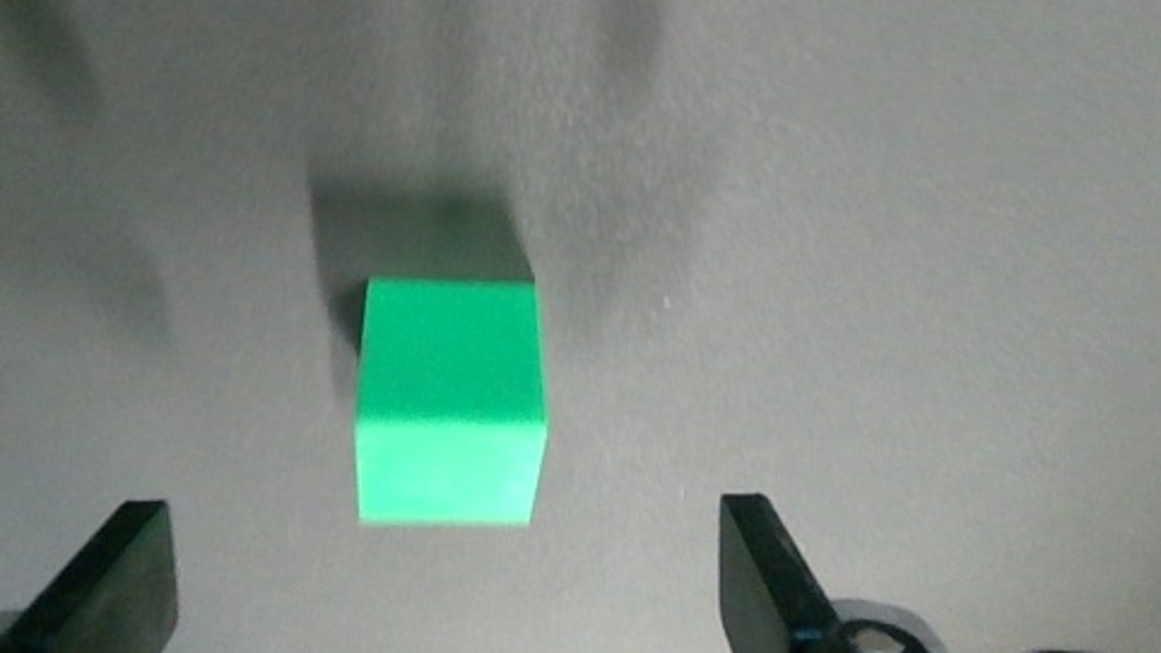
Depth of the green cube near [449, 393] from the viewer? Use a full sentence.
The distance from the camera to the green cube near [449, 393] is 17.4 cm.

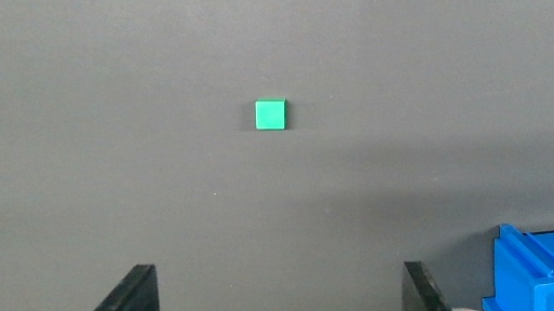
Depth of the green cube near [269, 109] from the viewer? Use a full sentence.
The distance from the camera to the green cube near [269, 109] is 53.3 cm.

